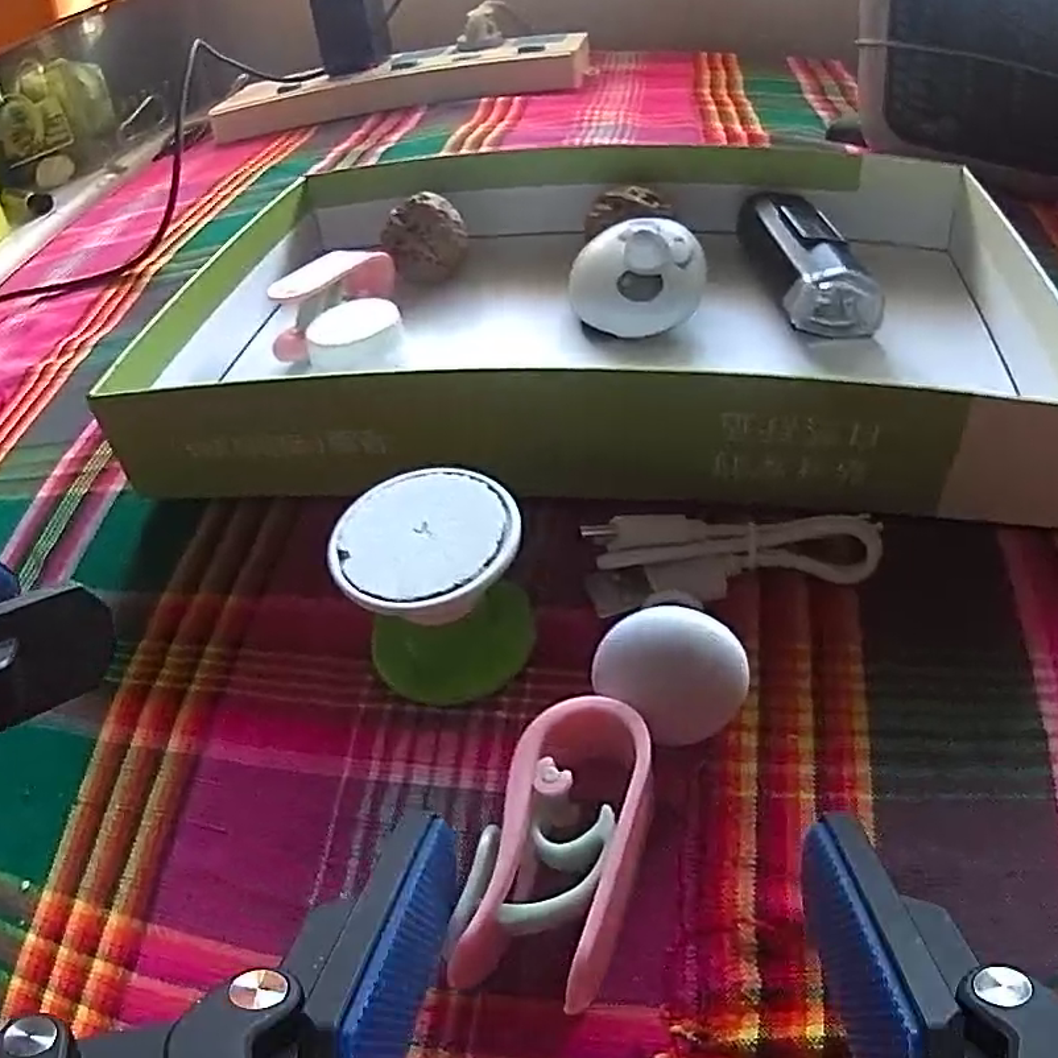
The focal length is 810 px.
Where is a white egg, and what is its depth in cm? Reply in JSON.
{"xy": [670, 669], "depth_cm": 13.1}
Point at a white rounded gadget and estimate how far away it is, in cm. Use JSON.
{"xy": [637, 277], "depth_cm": 21.1}
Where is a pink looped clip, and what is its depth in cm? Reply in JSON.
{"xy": [556, 864], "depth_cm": 12.0}
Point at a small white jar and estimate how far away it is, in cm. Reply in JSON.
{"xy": [354, 337], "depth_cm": 19.8}
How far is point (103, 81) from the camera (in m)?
0.431
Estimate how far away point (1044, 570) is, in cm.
16.5
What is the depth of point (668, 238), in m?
0.215
